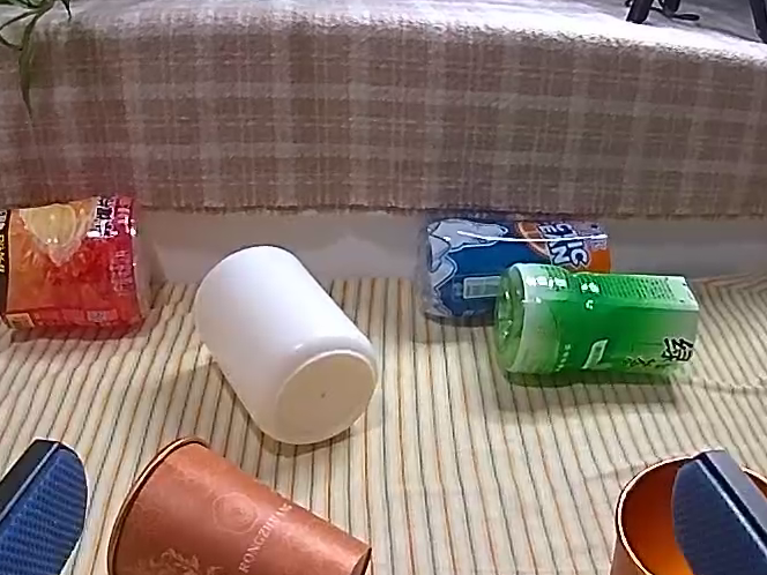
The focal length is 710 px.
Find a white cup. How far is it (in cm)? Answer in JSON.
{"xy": [289, 351], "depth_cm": 33.5}
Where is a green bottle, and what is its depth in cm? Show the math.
Location: (558, 320)
Edge pixels: (597, 274), (597, 373)
Span in the image = 373 - 274 = 99 px
Physical span: about 6.0 cm
Distance = focal length * physical span / span in the image = 710 * 6.0 / 99 = 43.0 cm
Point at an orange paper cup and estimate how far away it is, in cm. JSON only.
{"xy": [199, 539], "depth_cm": 23.6}
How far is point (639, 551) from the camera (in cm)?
24.8
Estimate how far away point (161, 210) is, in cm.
47.0
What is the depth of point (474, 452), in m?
0.368
